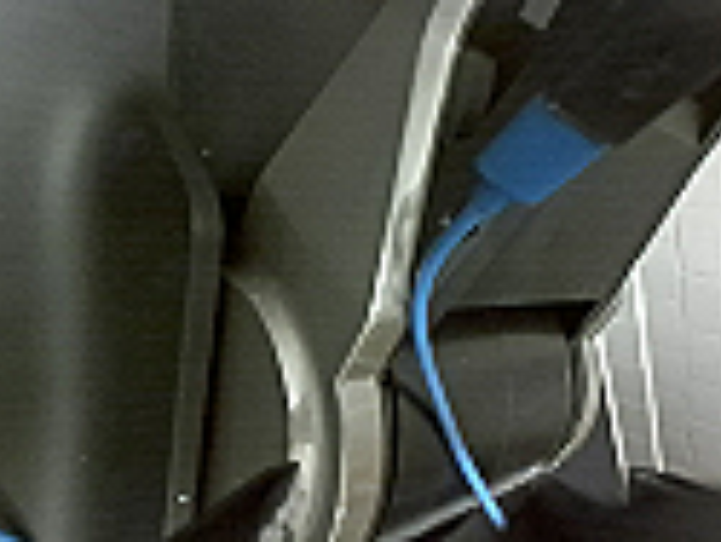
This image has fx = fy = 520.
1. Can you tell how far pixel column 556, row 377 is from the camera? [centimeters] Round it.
The depth is 22 cm.
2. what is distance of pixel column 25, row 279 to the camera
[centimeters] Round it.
I'd say 17 cm.
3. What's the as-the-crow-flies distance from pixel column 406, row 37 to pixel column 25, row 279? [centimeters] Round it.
The distance is about 14 cm.
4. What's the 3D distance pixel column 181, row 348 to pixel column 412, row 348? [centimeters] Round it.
It's about 8 cm.
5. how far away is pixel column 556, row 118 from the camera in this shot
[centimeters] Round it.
It's about 9 cm away.
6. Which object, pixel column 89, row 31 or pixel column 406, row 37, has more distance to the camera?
Pixel column 89, row 31 sits farther back.
